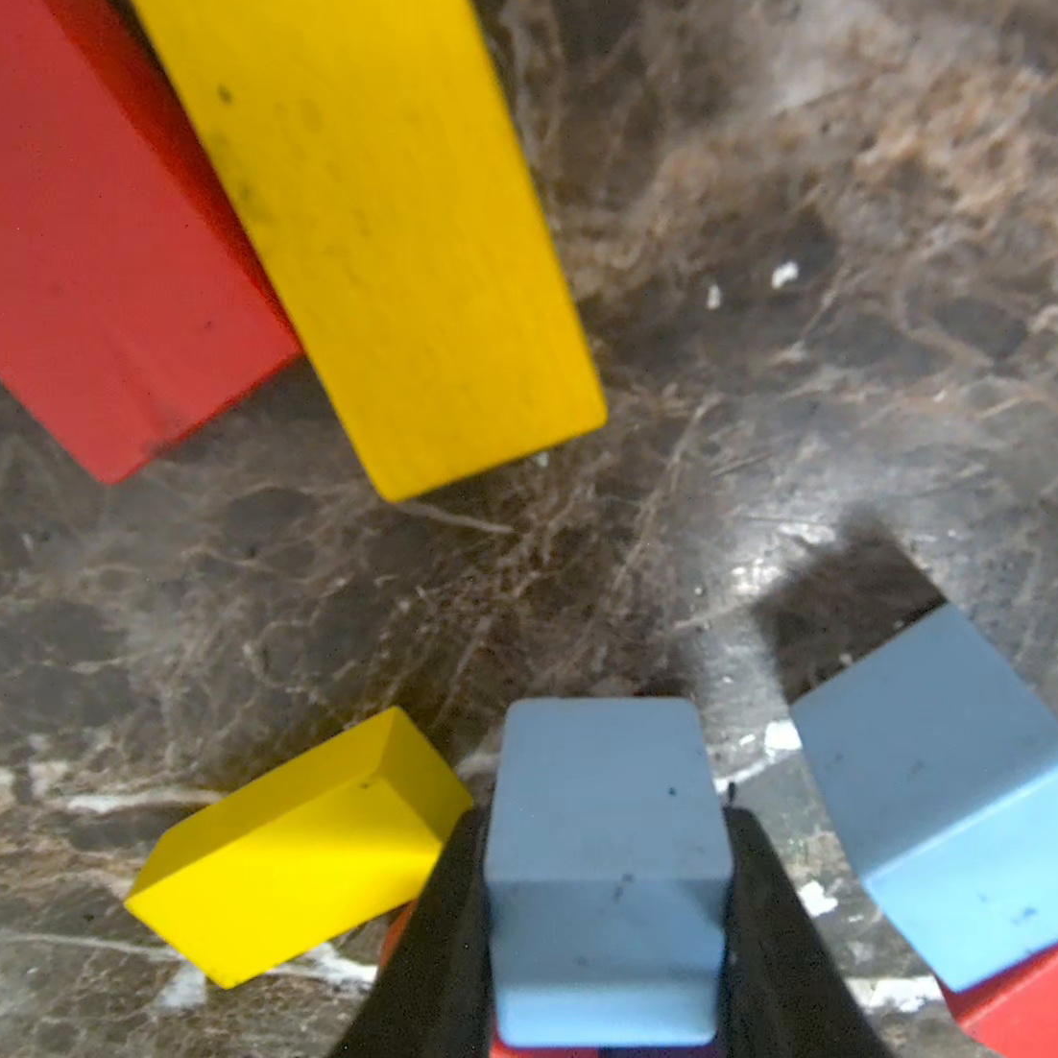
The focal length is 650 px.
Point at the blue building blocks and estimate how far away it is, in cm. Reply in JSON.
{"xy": [603, 773], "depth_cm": 8.9}
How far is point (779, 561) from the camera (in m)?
0.097
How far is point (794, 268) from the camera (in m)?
0.082
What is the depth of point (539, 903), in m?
0.078
